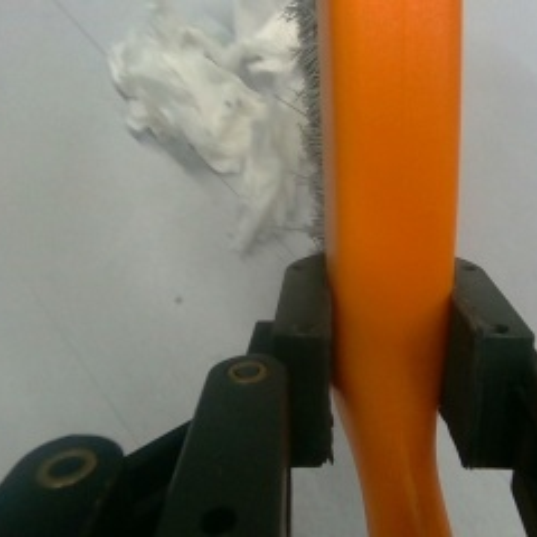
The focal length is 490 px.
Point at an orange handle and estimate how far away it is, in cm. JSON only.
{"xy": [388, 39], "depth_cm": 7.7}
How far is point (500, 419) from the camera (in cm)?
7.7
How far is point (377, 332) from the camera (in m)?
0.087
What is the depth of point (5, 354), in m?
0.194
